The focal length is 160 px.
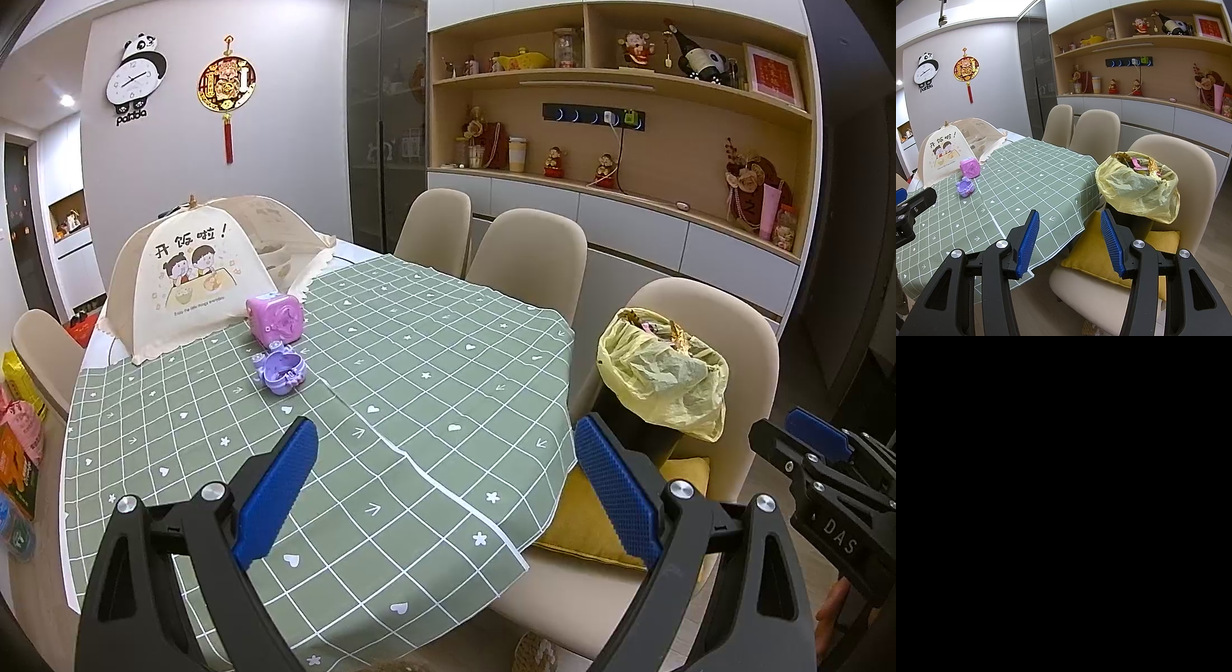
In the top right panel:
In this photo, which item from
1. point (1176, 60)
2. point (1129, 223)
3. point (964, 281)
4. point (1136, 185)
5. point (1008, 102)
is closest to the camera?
point (964, 281)

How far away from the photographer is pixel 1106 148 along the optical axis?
969 millimetres

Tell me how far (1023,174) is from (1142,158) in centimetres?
45.1

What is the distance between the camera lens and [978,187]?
55.0 centimetres

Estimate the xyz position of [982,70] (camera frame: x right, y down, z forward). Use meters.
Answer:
(-1.156, -1.376, 1.739)

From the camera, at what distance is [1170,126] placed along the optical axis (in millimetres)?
834

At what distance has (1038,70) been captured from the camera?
173.6cm

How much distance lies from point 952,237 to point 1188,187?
2.501 feet

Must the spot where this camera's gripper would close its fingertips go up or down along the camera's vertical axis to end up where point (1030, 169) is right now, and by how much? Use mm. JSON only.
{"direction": "up", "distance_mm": 35}

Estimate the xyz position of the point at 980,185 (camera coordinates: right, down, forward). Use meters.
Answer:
(-0.325, 0.066, 0.561)

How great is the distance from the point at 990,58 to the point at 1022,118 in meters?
1.122

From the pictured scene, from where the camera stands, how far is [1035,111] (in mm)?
2183

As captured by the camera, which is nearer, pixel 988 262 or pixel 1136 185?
pixel 988 262

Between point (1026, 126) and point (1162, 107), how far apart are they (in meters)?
2.071

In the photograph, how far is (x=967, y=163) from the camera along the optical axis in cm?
58.3

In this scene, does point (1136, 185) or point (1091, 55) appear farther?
point (1091, 55)

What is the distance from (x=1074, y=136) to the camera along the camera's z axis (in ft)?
3.883

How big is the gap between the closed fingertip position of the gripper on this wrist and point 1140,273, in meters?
0.080

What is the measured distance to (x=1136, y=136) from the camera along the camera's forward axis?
108.2cm

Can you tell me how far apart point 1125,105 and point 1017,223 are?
107.2 cm

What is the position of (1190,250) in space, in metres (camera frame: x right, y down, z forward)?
(0.458, 0.294, 0.385)

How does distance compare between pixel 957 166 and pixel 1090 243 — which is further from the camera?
pixel 957 166

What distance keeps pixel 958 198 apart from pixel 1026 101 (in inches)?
83.30

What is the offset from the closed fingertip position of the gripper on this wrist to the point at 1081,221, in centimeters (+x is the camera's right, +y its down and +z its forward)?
(4.4, 11.3, 31.1)

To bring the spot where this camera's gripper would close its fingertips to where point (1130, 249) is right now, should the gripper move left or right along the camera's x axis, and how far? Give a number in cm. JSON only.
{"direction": "right", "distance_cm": 2.9}

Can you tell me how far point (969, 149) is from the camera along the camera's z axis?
72.3 centimetres

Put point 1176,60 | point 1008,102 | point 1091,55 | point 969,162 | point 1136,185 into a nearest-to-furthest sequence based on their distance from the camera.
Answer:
point 1136,185
point 969,162
point 1176,60
point 1091,55
point 1008,102
